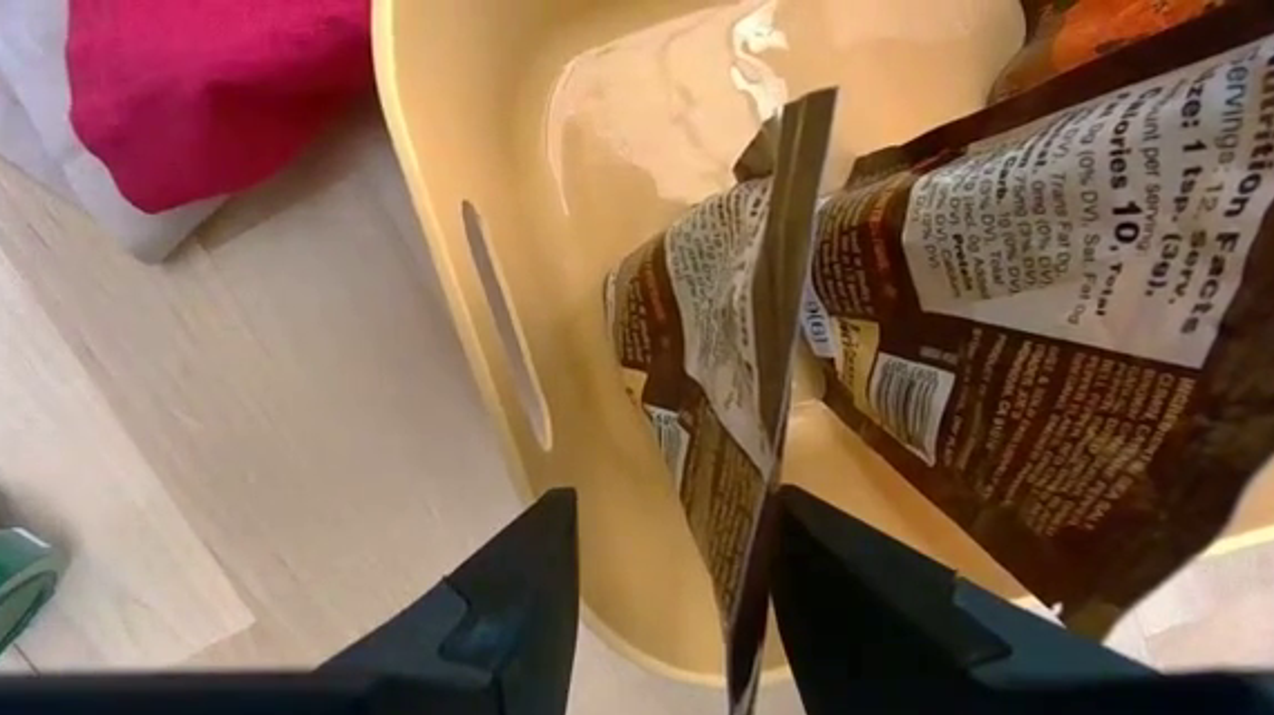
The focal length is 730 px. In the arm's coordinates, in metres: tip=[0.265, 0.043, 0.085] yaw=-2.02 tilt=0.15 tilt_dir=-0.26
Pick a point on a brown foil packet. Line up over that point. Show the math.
Brown foil packet: pixel (1060, 293)
Spot straight below the gripper: (646, 406)
Offset right in the picture ≈ 0.061 m
Offset up in the picture ≈ 0.034 m
Picture right, in the arm's axes = (cos(yaw), sin(yaw)) = (cos(-2.02), sin(-2.02)) = (-0.434, -0.901)
Picture up, in the arm's axes = (-sin(yaw), cos(yaw)) = (0.901, -0.434)
Move = offset right * picture right + offset up * picture up = 0.061 * (-0.434, -0.901) + 0.034 * (0.901, -0.434) = (0.004, -0.070) m
Goal = tip + move = (0.265, 0.043) + (0.004, -0.070) = (0.269, -0.027) m
Length of the move = sqrt(0.004^2 + (-0.070)^2) = 0.070 m
Already lined up (within 0.02 m)? 0.070 >= 0.02, so no
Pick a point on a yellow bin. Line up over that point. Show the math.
Yellow bin: pixel (575, 108)
Spot straight below the gripper: (646, 406)
Offset right in the picture ≈ -0.019 m
Offset up in the picture ≈ 0.074 m
Picture right, in the arm's axes = (cos(yaw), sin(yaw)) = (cos(-2.02), sin(-2.02)) = (-0.434, -0.901)
Picture up, in the arm's axes = (-sin(yaw), cos(yaw)) = (0.901, -0.434)
Move = offset right * picture right + offset up * picture up = -0.019 * (-0.434, -0.901) + 0.074 * (0.901, -0.434) = (0.075, -0.015) m
Goal = tip + move = (0.265, 0.043) + (0.075, -0.015) = (0.340, 0.028) m
Length of the move = sqrt(0.075^2 + (-0.015)^2) = 0.076 m
Already lined up (within 0.02 m)? 0.076 >= 0.02, so no
